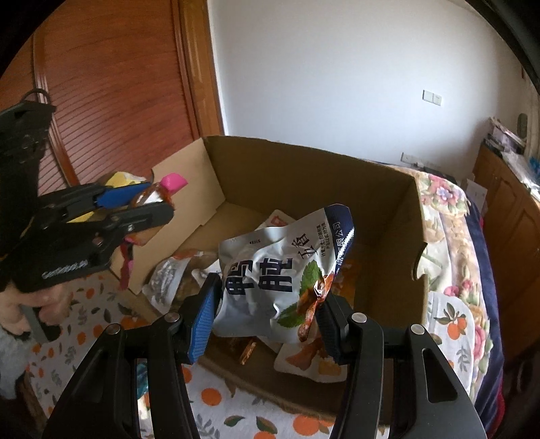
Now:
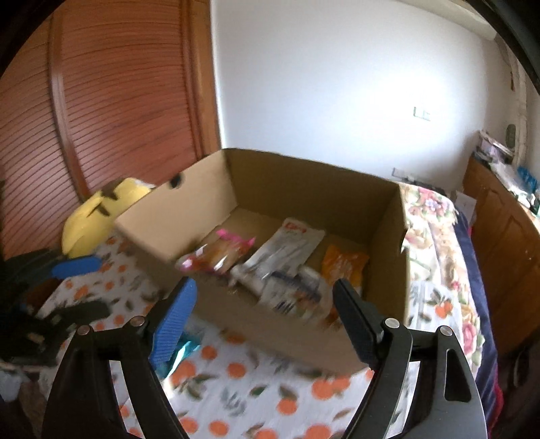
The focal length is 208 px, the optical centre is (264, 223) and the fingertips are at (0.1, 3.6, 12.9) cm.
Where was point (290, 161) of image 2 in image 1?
[279, 148]
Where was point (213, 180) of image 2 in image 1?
[194, 173]
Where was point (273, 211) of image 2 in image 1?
[264, 206]
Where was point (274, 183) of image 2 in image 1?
[262, 174]
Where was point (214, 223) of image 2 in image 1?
[196, 223]
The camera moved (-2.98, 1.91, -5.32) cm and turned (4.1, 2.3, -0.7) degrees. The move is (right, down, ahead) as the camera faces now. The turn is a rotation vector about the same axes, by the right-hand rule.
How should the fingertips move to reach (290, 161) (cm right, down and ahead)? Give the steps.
Same point in image 1: (279, 148)
Lens distortion: small
Without the rotation = (279, 148) rotated by (-4.1, -2.3, 0.7) degrees = (271, 165)
Disparity in x = 271 - 290 = -19 px
Pixels from centre = 271 - 264 = 7 px
Depth = (focal length × move right - pixels from centre × move ahead) / disparity = (208 × (-2.98) - 7 × (-5.32)) / (-19) = (-619.84 - (-37.24)) / (-19) = -582.6 / (-19) = 30.7 cm
Right of the camera ≈ 3.9 cm
Down from the camera ≈ -9.5 cm
Offset = (right, down, depth) - fingertips = (3.9, -9.5, 30.7) - (0.1, 3.6, 12.9) = (3.8, -13.1, 17.8) cm
Between the fingers? no
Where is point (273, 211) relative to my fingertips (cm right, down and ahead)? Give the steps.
Same point in image 1: (264, 206)
Lens distortion: small
Without the rotation = (264, 206) rotated by (-4.1, -2.3, 0.7) degrees = (256, 221)
Disparity in x = 256 - 273 = -17 px
Pixels from centre = 256 - 264 = -8 px
Depth = (focal length × move right - pixels from centre × move ahead) / disparity = (208 × (-2.98) - (-8) × (-5.32)) / (-17) = (-619.84 - 42.56) / (-17) = -662.4 / (-17) = 39.0 cm
Right of the camera = (x - centre x) × depth / focal length = (273 - 264) × 39.0 / 208 = 1.7 cm
Down from the camera = (y - centre y) × depth / focal length = (211 - 223) × 39.0 / 208 = -2.2 cm
Offset = (right, down, depth) - fingertips = (1.7, -2.2, 39.0) - (0.1, 3.6, 12.9) = (1.6, -5.8, 26.1) cm
Between the fingers? no
